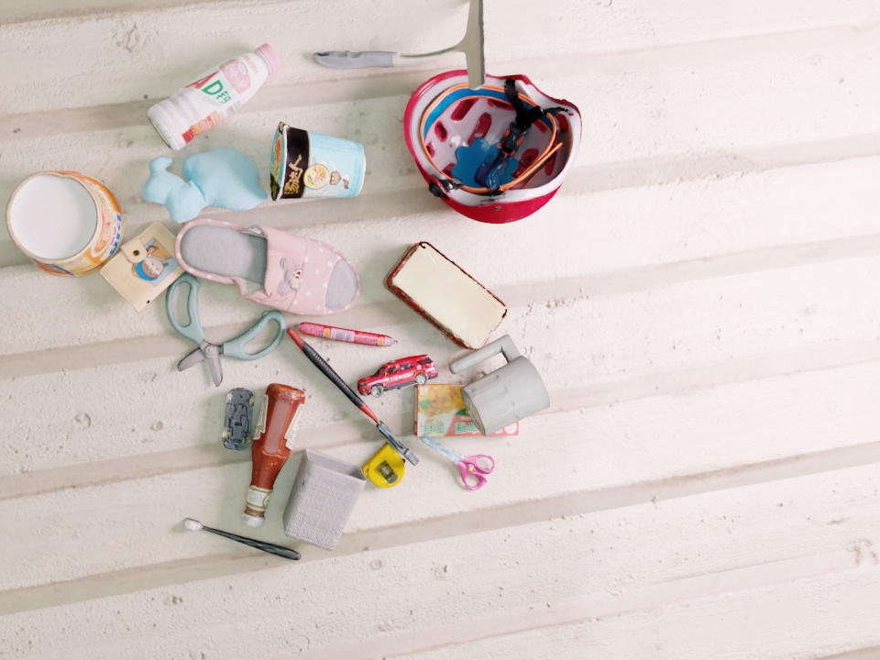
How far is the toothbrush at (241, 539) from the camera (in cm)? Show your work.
Opposite edges: (182, 521), (301, 557)
True span across the view ≈ 18.2 cm
Span in pixels = √((301 − 182)² + (557 − 521)²) = 124 px
Focal length ≈ 840 px
Distance from the camera = focal length × true span ÷ span in pixels = 840 × 18.2 ÷ 124 = 123.3 cm
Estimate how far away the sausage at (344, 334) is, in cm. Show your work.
Opposite edges: (293, 327), (394, 343)
True span across the view ≈ 14.9 cm
Span in pixels = √((394 − 293)² + (343 − 327)²) = 102 px
Distance from the camera = focal length × true span ÷ span in pixels = 840 × 14.9 ÷ 102 = 122.7 cm
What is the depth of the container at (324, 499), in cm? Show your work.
Opposite edges: (337, 458), (306, 543)
True span across the view ≈ 13.0 cm
Span in pixels = √((337 − 306)² + (543 − 458)²) = 90 px
Distance from the camera = focal length × true span ÷ span in pixels = 840 × 13.0 ÷ 90 = 121.3 cm
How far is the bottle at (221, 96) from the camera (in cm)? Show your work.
Opposite edges: (158, 133), (276, 54)
True span across the view ≈ 19.8 cm
Span in pixels = √((276 − 158)² + (133 − 54)²) = 142 px
Distance from the camera = focal length × true span ÷ span in pixels = 840 × 19.8 ÷ 142 = 117.1 cm
